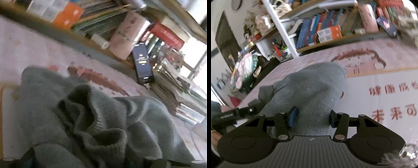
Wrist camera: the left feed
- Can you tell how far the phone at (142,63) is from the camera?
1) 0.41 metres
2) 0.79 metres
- 2)
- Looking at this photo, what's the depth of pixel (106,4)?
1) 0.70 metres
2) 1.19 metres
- 1)
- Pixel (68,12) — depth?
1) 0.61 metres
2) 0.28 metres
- 1)
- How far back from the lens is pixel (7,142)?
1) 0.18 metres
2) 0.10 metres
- 1)
